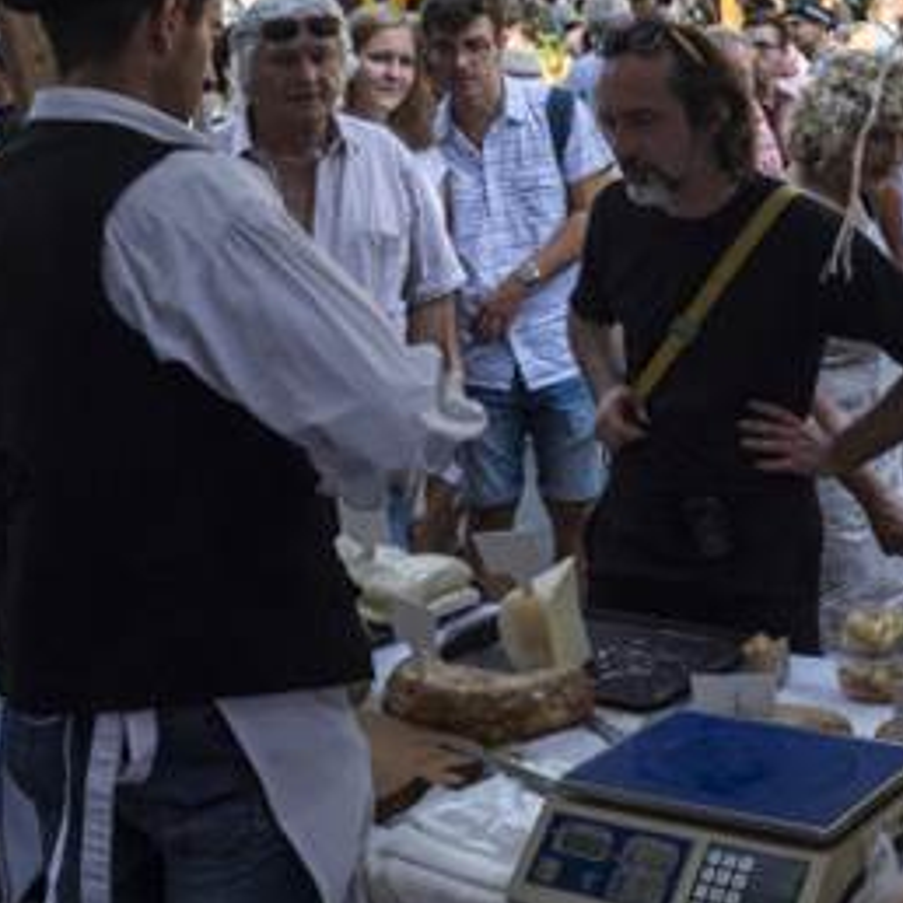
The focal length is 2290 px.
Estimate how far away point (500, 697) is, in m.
3.11
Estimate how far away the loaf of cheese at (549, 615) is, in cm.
322.7
